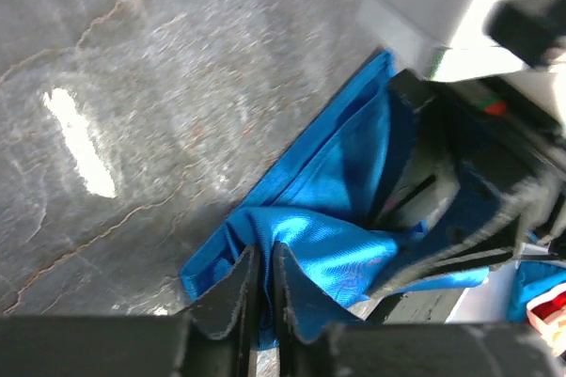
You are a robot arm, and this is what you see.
tool tip to the cloth located at (309, 204) = 44 millimeters.
